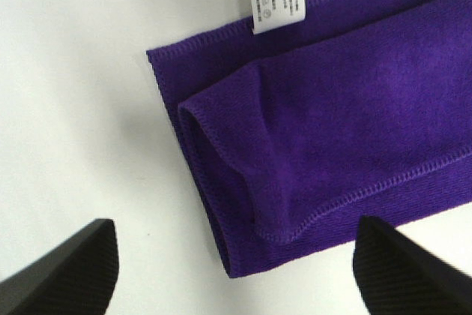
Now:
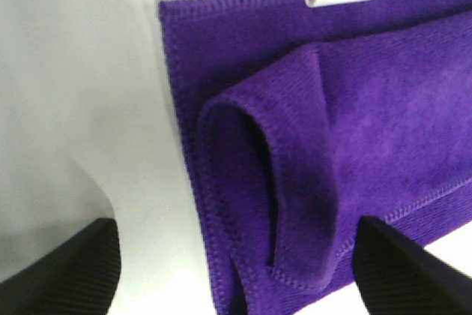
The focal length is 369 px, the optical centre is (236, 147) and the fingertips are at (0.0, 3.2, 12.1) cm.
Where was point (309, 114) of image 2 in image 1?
[236, 109]
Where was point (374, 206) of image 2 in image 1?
[345, 181]
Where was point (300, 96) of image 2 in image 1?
[231, 97]
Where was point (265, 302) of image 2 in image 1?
[245, 247]
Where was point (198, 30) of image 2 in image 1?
[176, 63]
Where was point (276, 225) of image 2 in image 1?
[249, 192]
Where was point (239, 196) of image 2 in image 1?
[221, 171]
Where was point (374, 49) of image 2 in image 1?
[301, 57]
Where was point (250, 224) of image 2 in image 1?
[235, 192]
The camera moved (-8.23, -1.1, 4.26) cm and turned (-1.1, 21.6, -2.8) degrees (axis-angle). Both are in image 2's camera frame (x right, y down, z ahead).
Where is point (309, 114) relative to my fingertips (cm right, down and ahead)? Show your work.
Same point in image 1: (236, 109)
Lens distortion: small
Without the rotation = (236, 109) rotated by (1.1, -21.6, 2.8) degrees = (92, 95)
Disparity in x = 92 − 309 = -217 px
Pixels from centre = 92 − 236 = -144 px
Depth = (focal length × move right − pixels from centre × move ahead) ÷ disparity = (369 × (-8.23) − (-144) × 4.26) ÷ (-217) = (-3036.87 − (-613.44)) ÷ (-217) = -2423.43 ÷ (-217) = 11.2 cm
Right of the camera = (x − centre x) × depth ÷ focal length = (309 − 236) × 11.2 ÷ 369 = 2.2 cm
Down from the camera = (y − centre y) × depth ÷ focal length = (114 − 147) × 11.2 ÷ 369 = -1.0 cm
Offset = (right, down, depth) − fingertips = (2.2, -1.0, 11.2) − (0.0, 3.2, 12.1) = (2.2, -4.2, -0.9) cm
If I closed now, would that point be between the fingertips? no
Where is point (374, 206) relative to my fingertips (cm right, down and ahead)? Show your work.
Same point in image 1: (345, 181)
Lens distortion: small
Without the rotation = (345, 181) rotated by (1.1, -21.6, 2.8) degrees = (201, 174)
Disparity in x = 201 − 374 = -173 px
Pixels from centre = 201 − 236 = -35 px
Depth = (focal length × move right − pixels from centre × move ahead) ÷ disparity = (369 × (-8.23) − (-35) × 4.26) ÷ (-173) = (-3036.87 − (-149.1)) ÷ (-173) = -2887.77 ÷ (-173) = 16.7 cm
Right of the camera = (x − centre x) × depth ÷ focal length = (374 − 236) × 16.7 ÷ 369 = 6.2 cm
Down from the camera = (y − centre y) × depth ÷ focal length = (206 − 147) × 16.7 ÷ 369 = 2.7 cm
Offset = (right, down, depth) − fingertips = (6.2, 2.7, 16.7) − (0.0, 3.2, 12.1) = (6.2, -0.5, 4.6) cm
If I closed now, would that point be between the fingertips? no
